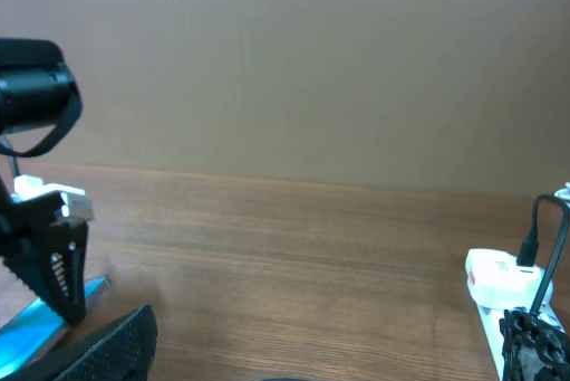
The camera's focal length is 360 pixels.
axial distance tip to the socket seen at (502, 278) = 19 cm
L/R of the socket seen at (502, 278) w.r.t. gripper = Right
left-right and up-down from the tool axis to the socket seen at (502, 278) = Right by 15 cm, down by 13 cm
